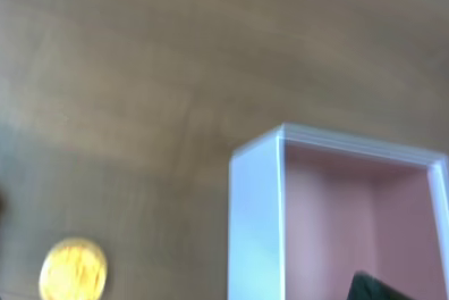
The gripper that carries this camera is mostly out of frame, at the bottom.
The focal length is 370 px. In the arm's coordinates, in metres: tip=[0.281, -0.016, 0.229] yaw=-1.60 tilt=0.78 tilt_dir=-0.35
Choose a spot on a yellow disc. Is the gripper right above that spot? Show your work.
Yellow disc: pixel (73, 277)
Going straight down, the gripper lands at: (89, 271)
Gap right in the image ≈ -0.013 m
Gap up in the image ≈ -0.004 m
Image right, in the arm's axes = (cos(yaw), sin(yaw)) = (cos(-1.60), sin(-1.60)) = (-0.029, -1.000)
Image up, in the arm's axes = (-sin(yaw), cos(yaw)) = (1.000, -0.029)
Move = gap right × image right + gap up × image up = -0.013 × (-0.029, -1.000) + (-0.004) × (1.000, -0.029) = (-0.004, 0.013) m
New position = tip + move = (0.281, -0.016) + (-0.004, 0.013) = (0.277, -0.003) m
Distance to move = √((-0.004)² + 0.013²) = 0.014 m
Lined up (within 0.02 m)? 0.014 < 0.02, so yes
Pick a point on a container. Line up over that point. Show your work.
Container: pixel (342, 201)
Going straight down, the gripper lands at: (89, 271)
Gap right in the image ≈ 0.284 m
Gap up in the image ≈ 0.079 m
Image right, in the arm's axes = (cos(yaw), sin(yaw)) = (cos(-1.60), sin(-1.60)) = (-0.029, -1.000)
Image up, in the arm's axes = (-sin(yaw), cos(yaw)) = (1.000, -0.029)
Move = gap right × image right + gap up × image up = 0.284 × (-0.029, -1.000) + 0.079 × (1.000, -0.029) = (0.071, -0.286) m
New position = tip + move = (0.281, -0.016) + (0.071, -0.286) = (0.352, -0.302) m
Distance to move = √(0.071² + (-0.286)²) = 0.295 m
Lined up before the move (within 0.02 m)? 0.295 ≥ 0.02, so no
